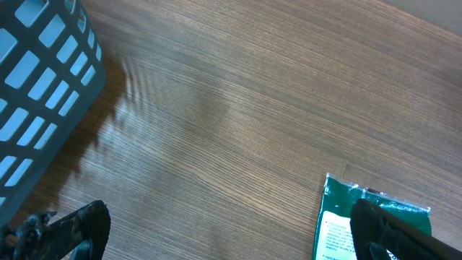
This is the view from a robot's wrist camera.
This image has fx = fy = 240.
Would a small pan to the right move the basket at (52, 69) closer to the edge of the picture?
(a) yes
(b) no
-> a
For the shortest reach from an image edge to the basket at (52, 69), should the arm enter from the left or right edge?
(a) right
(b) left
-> b
